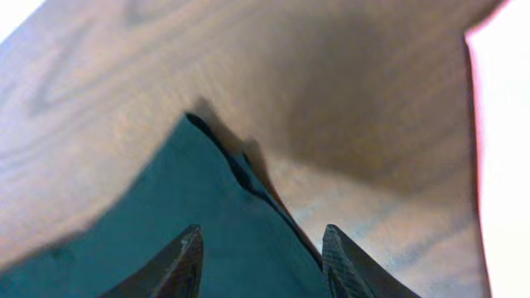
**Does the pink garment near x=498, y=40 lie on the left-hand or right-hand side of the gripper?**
The lateral correction needed for the pink garment is to the right.

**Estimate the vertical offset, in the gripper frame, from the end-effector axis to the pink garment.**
Viewed through the wrist-mounted camera, the pink garment is displaced vertically from the gripper's boresight by 65 mm up.

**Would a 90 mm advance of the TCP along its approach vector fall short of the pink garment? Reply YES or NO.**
NO

